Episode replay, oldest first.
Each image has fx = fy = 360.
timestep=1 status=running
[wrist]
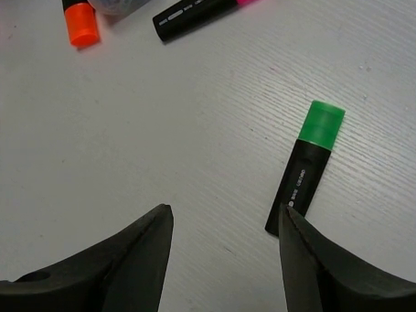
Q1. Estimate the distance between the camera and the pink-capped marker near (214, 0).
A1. ~29.9 cm.

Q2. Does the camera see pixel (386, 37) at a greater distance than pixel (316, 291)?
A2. Yes.

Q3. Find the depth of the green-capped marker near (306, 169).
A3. ~25.6 cm.

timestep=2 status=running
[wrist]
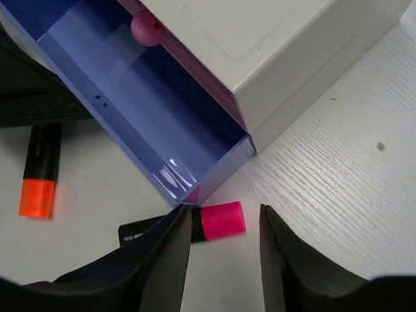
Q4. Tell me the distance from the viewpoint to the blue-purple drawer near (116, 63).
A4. ~33.7 cm.

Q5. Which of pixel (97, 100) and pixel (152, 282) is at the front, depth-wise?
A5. Pixel (152, 282).

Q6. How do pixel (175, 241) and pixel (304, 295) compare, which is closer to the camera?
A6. Pixel (304, 295).

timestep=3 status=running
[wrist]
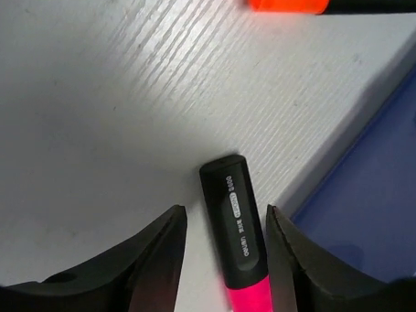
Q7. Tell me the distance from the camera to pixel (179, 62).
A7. ~15.5 cm.

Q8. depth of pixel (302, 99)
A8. ~18.1 cm.

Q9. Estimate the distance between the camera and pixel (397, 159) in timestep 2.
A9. ~28.0 cm.

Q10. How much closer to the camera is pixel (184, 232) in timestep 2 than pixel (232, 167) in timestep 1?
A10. 15.0 cm.

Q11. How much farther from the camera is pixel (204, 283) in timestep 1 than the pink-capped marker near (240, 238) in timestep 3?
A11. 9.9 cm.

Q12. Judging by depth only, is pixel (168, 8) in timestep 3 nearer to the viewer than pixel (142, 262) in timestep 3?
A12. No.

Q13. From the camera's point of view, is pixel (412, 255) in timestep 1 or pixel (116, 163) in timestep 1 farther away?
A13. Pixel (116, 163) in timestep 1.

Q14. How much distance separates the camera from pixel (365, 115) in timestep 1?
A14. ~26.3 cm.

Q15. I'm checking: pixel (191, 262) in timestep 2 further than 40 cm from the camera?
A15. No.

